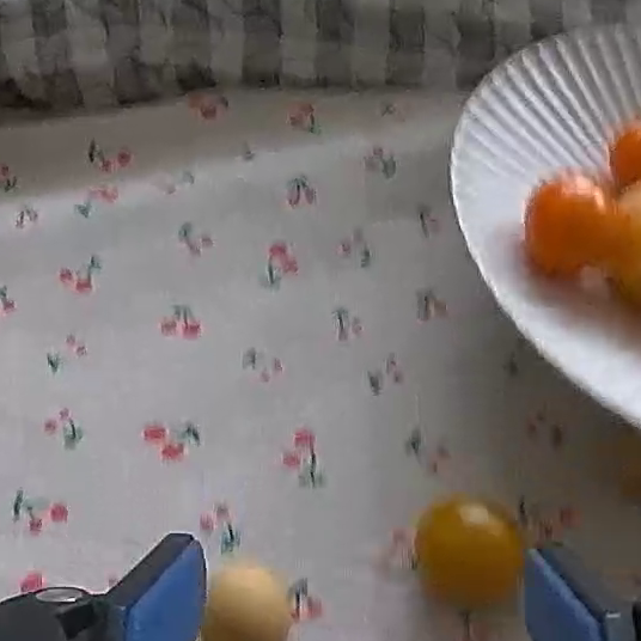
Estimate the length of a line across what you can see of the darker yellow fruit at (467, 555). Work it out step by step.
True size ≈ 3.1 cm
Endpoints: (461, 611), (475, 497)
Size in the image = √((475 - 461)² + (611 - 497)²) = 115 px
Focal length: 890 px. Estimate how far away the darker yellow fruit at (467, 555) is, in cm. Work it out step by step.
Depth = focal length × true size / size in the image = 890 × 3.1 / 115 = 24.0 cm
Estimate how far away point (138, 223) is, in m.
0.317
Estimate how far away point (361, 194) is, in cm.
32.9
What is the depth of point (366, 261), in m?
0.317
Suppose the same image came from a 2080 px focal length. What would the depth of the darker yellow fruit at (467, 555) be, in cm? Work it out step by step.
Depth = focal length × true size / size in the image = 2080 × 3.1 / 115 = 56.1 cm
